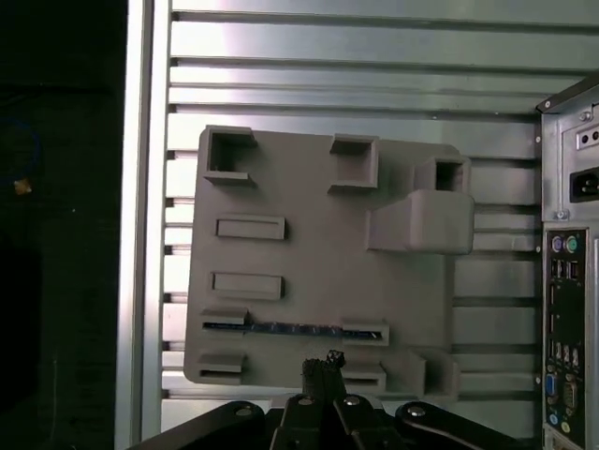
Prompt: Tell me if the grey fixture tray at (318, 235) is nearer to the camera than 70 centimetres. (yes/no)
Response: Yes

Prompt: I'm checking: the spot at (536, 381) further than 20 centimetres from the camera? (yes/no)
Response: Yes

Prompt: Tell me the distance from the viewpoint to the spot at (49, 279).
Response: Approximately 108.7 centimetres

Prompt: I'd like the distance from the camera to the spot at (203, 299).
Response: Approximately 29.9 centimetres

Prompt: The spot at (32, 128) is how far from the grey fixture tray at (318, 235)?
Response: Approximately 119.1 centimetres

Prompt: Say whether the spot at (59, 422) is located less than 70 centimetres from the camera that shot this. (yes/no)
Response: No

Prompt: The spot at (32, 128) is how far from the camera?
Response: Approximately 110.8 centimetres

